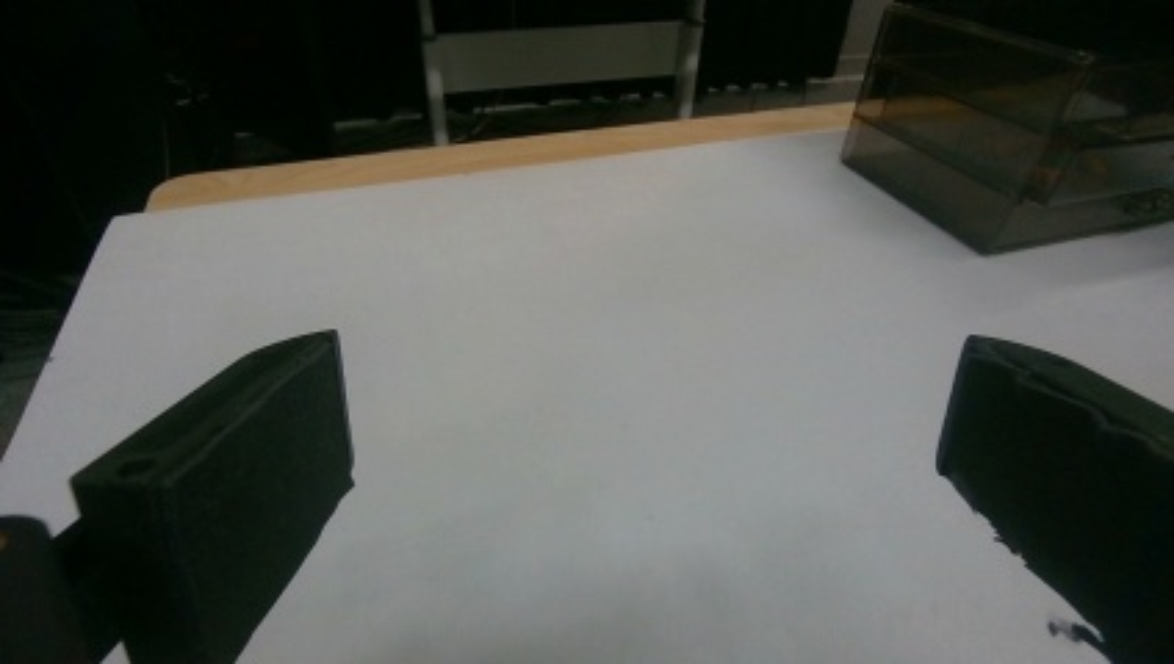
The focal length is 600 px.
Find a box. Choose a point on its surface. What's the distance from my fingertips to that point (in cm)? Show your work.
Where the fingertips would meet: pixel (638, 372), depth ≈ 11.4 cm
Box: pixel (1012, 131), depth ≈ 30.8 cm
Forward = object depth − fingertip depth = 30.8 − 11.4 = 19.4 cm
Right of the fingertips ≈ 21.0 cm
Down from the fingertips ≈ -11.2 cm
Distance = √(forward² + right² + down²) = √(19.4² + 21.0² + (-11.2)²) = 30.7 cm
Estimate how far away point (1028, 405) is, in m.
0.072
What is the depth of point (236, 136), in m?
1.736
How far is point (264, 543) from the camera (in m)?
0.067
